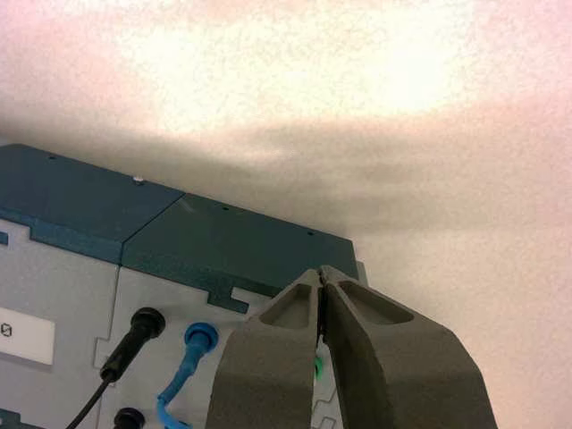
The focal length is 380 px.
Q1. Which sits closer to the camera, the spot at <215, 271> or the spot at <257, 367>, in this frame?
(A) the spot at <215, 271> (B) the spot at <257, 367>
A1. B

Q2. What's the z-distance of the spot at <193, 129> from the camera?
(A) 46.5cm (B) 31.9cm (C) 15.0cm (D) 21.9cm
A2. D

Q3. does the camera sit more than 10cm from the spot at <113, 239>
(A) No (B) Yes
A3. B

